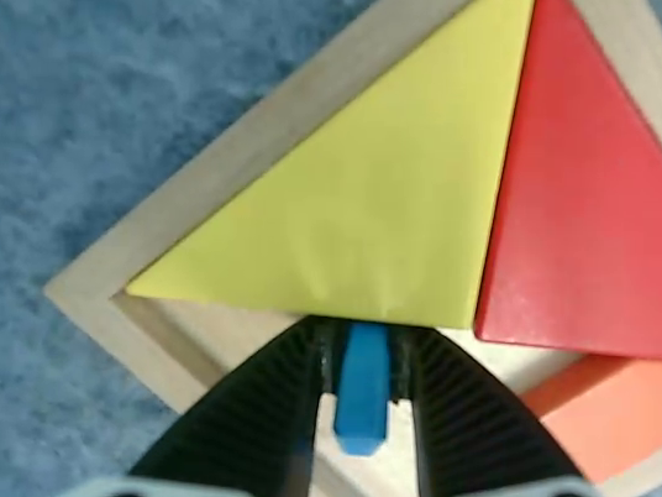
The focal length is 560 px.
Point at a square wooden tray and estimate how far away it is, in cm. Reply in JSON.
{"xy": [101, 291], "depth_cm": 11.3}
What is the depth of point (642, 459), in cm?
12.3
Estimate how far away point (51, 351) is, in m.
0.127
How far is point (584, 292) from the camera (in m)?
0.108
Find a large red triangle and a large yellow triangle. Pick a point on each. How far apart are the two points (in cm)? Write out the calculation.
Large red triangle: pixel (597, 204), depth ≈ 10.2 cm
Large yellow triangle: pixel (363, 194), depth ≈ 10.4 cm
Gap in the image plane ≈ 4.3 cm
Depth gap = 10.4 − 10.2 = 0.2 cm
Distance = √(gap in the image plane² + depth gap²) = √(4.3² + 0.2²) = 4.3 cm
